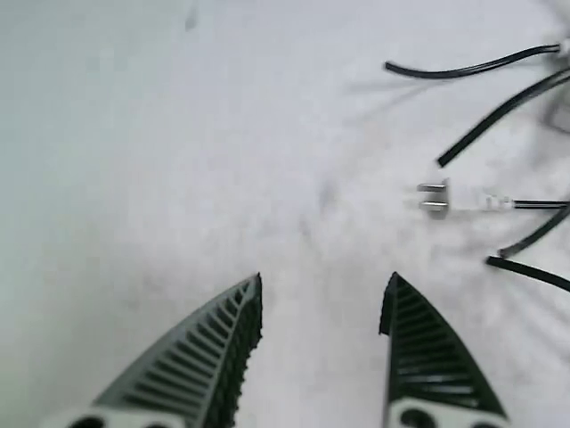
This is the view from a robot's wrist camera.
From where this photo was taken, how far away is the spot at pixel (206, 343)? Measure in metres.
0.096 metres.

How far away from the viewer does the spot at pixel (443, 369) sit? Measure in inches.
3.5 inches.

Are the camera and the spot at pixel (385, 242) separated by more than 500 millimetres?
No.

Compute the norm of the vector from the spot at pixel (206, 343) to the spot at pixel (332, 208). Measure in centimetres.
16.1 centimetres.

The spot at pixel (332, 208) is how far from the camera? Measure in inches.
9.7 inches.

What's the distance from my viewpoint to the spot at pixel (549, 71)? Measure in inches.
10.2 inches.

